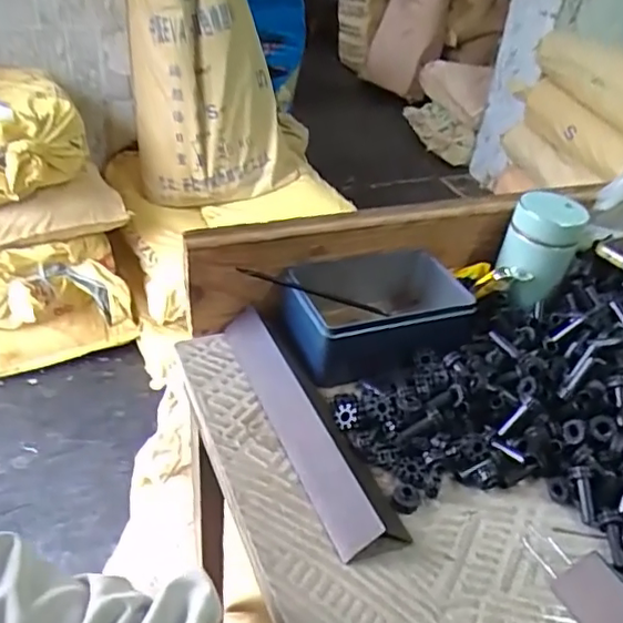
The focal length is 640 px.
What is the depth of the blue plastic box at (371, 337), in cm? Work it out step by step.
Edges: (280, 310), (476, 310)
Actual size: about 17.0 cm
Apparent size = 476 - 280 = 196 px
Distance = focal length * actual size / apparent size = 640 * 17.0 / 196 = 55.5 cm
